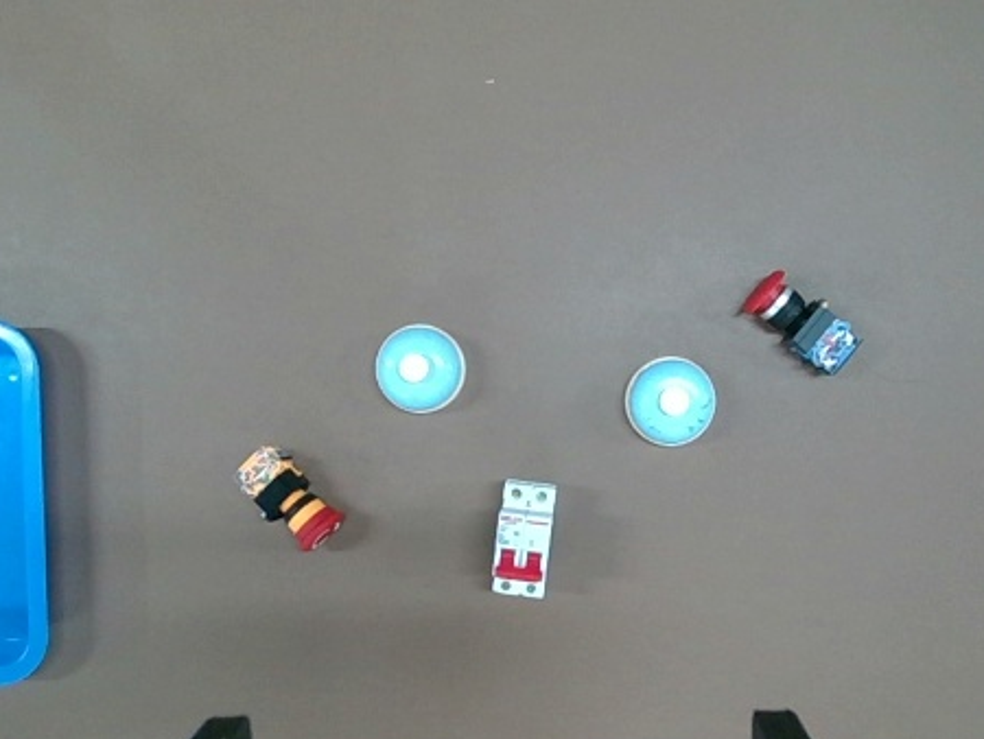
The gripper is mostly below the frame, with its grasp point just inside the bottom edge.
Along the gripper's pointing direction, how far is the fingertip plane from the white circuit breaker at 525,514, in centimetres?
40.1 cm
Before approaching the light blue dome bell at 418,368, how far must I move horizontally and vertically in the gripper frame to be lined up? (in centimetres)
8.1 cm left, 4.7 cm up
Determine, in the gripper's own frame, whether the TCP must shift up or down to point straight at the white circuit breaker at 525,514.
down
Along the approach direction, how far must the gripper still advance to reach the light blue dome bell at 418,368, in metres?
0.426 m
